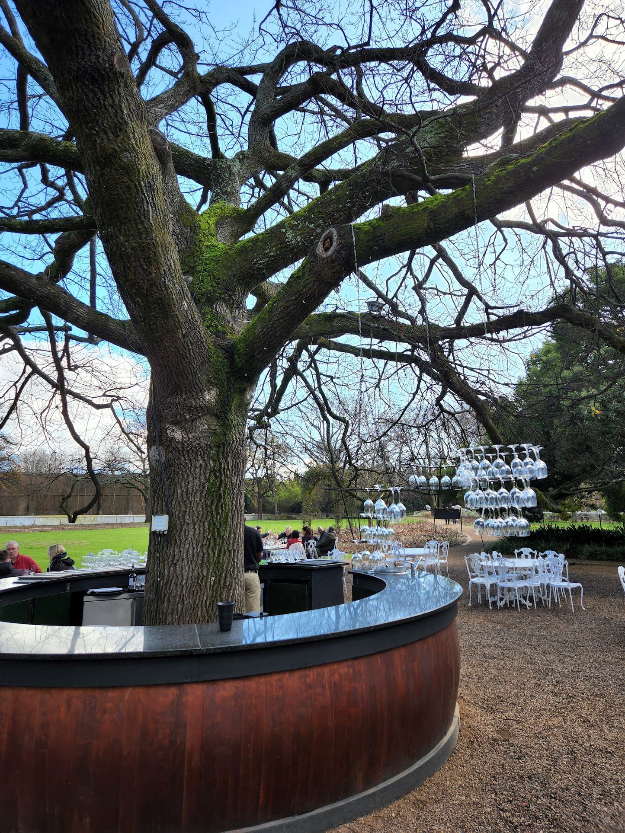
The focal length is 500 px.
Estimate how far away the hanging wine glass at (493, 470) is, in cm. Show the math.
Opposite edges: (490, 462), (493, 480)
Real span ~ 26.1 cm
Apparent span = sqrt((493 - 490)**2 + (480 - 462)**2) = 18 px
Distance from the camera = focal length * real span / apparent span = 500 * 26.1 / 18 = 725.0 cm
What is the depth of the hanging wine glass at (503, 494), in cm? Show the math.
Opposite edges: (501, 480), (507, 508)
Real span ~ 37.6 cm
Apparent span = sqrt((507 - 501)**2 + (508 - 480)**2) = 29 px
Distance from the camera = focal length * real span / apparent span = 500 * 37.6 / 29 = 648.3 cm
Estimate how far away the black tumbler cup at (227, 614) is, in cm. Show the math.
Opposite edges: (226, 601), (226, 631)
Real span ~ 17.9 cm
Apparent span = 631 - 601 = 30 px
Distance from the camera = focal length * real span / apparent span = 500 * 17.9 / 30 = 298.3 cm
